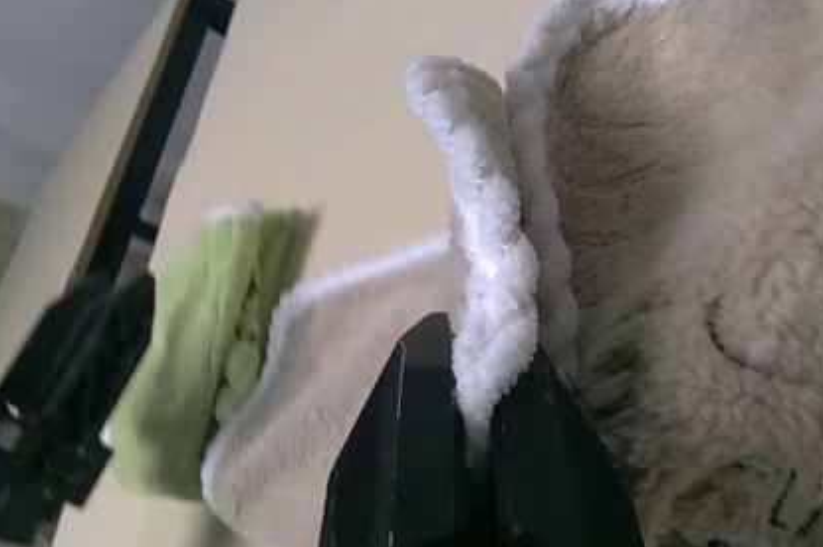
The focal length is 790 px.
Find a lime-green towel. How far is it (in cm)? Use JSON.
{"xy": [199, 371], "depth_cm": 37.7}
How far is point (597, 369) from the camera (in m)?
0.127
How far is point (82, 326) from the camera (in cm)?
29.8
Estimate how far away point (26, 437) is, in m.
0.287
